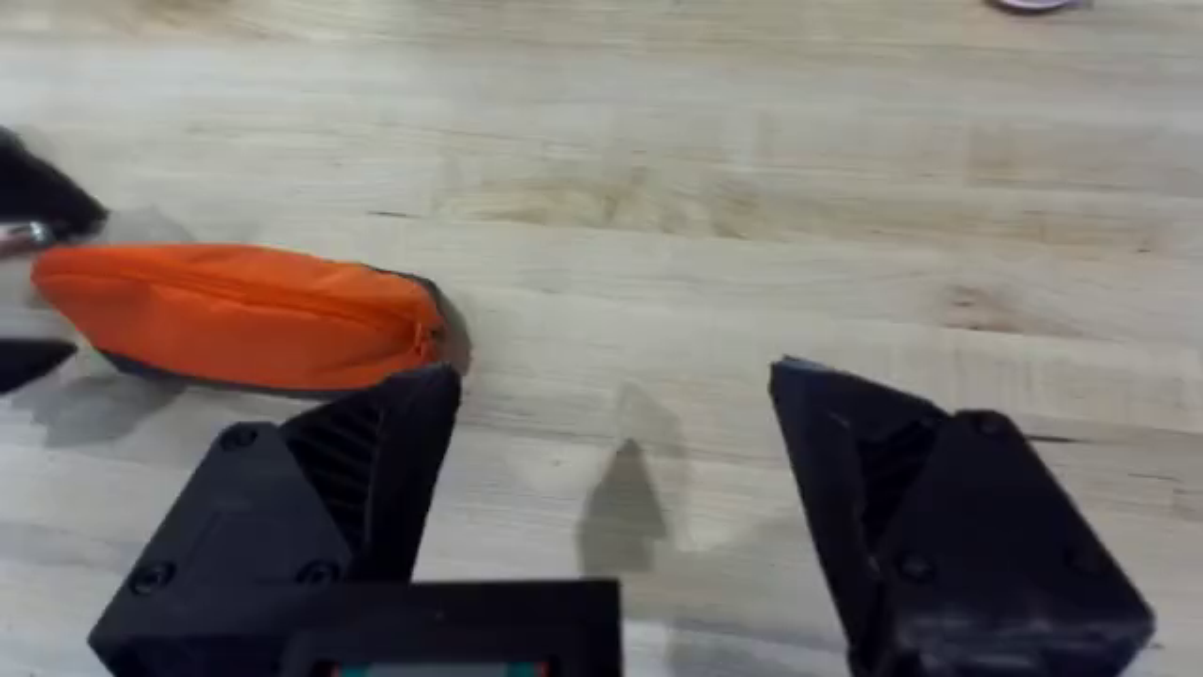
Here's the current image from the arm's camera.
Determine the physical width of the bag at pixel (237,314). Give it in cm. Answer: Roughly 9 centimeters
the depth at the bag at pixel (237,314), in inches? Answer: Roughly 14 inches
